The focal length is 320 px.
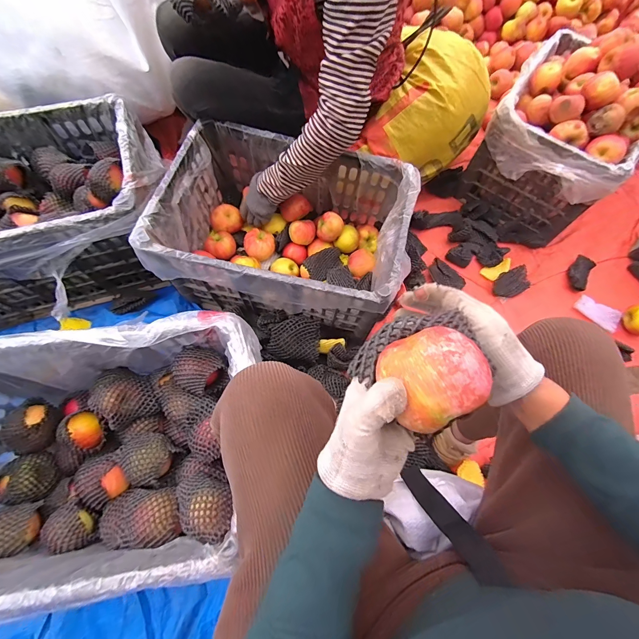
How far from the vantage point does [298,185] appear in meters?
0.729

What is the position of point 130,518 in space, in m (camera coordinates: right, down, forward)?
(-0.290, 0.306, 0.524)

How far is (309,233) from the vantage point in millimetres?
826

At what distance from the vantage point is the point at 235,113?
2.250ft

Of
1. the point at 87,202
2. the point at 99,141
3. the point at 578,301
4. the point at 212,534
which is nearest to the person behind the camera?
the point at 212,534

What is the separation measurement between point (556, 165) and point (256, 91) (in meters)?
0.736

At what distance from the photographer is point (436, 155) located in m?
0.858

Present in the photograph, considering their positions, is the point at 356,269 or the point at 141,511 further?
the point at 356,269

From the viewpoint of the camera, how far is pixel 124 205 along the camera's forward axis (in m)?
0.623

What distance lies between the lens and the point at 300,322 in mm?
705

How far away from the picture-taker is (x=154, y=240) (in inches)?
24.14

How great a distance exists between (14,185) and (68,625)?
34.92 inches

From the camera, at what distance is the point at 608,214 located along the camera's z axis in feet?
3.390

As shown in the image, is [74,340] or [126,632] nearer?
[74,340]

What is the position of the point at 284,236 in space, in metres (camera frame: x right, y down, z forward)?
(-0.089, -0.219, 0.840)

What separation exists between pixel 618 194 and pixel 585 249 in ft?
1.015

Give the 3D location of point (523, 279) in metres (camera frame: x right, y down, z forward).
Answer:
(0.599, -0.119, 0.909)

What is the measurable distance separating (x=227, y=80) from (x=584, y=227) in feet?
3.732

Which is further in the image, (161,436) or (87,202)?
(87,202)

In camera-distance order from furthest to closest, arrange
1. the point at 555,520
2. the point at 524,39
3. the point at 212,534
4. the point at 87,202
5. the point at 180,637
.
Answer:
the point at 524,39, the point at 87,202, the point at 180,637, the point at 212,534, the point at 555,520

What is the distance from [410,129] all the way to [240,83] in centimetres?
39.8

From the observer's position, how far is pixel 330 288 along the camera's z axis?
57.9cm

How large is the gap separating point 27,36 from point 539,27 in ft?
5.422
